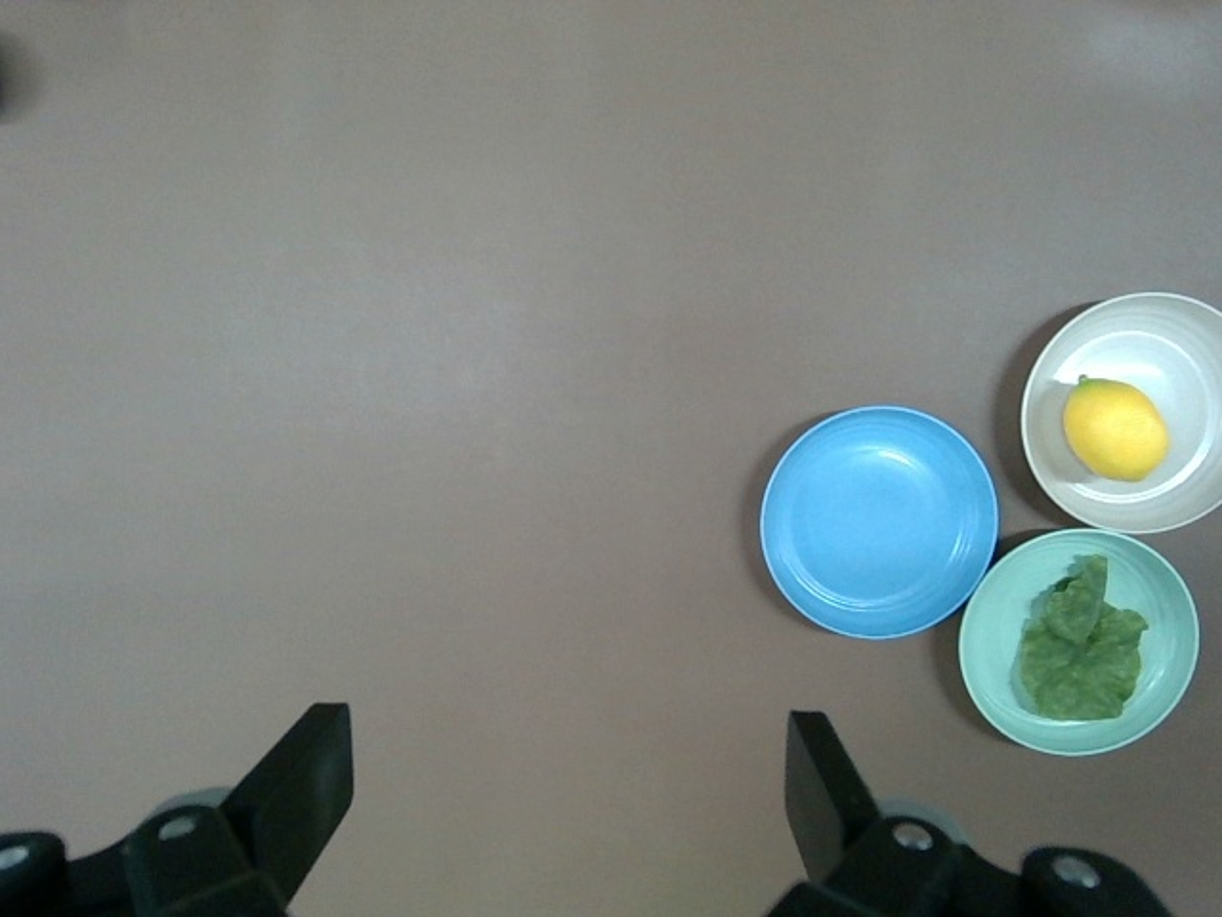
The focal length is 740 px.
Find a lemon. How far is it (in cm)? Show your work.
Pixel: (1117, 438)
Endpoints: (1073, 388), (1154, 469)
Size in the image = √((1154 - 1073)² + (469 - 388)²) = 115 px
Actual size ≈ 8.6 cm
Depth = focal length × actual size / size in the image = 740 × 8.6 / 115 = 55.3 cm
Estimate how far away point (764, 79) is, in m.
0.615
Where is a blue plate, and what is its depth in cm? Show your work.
Pixel: (881, 501)
Endpoints: (762, 521), (997, 521)
Size in the image = 997 - 762 = 235 px
Actual size ≈ 19.6 cm
Depth = focal length × actual size / size in the image = 740 × 19.6 / 235 = 61.7 cm
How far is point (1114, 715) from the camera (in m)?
0.641
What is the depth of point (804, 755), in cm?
13.6
